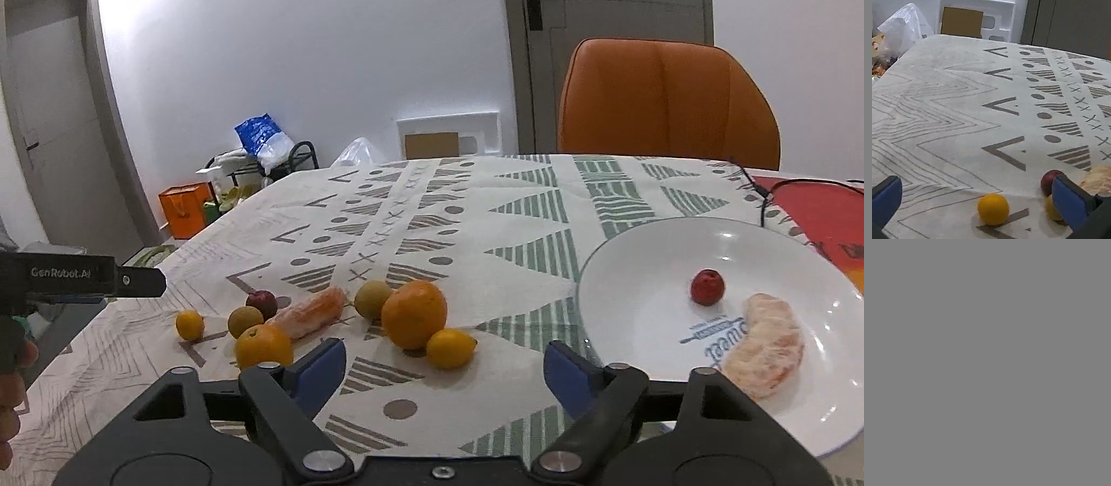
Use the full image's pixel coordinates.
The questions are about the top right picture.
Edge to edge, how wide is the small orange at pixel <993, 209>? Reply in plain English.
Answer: I'd estimate 2.5 centimetres.
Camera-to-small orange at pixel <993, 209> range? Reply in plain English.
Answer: 20.2 centimetres from the camera.
